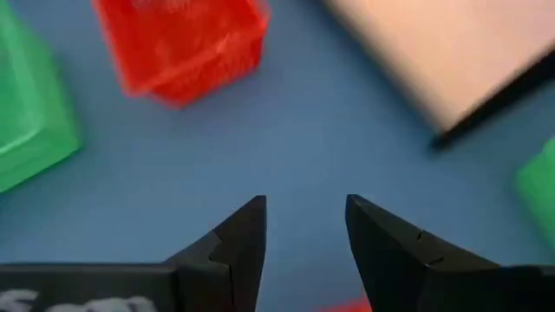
> Camera-to-red basket located at x=186, y=42 range? Report lengths in millimetres. No need to be exact.
Estimated at 271mm.
> The gripper tips — how far from the green basket located at x=39, y=139? Report lengths in millimetres. No need to be exact.
Close to 224mm.
> If the end effector should aim straight at the red basket located at x=186, y=42, what in-plane move is needed? Report lengths in millimetres. No need to be exact.
Slide 100mm left and 66mm up.
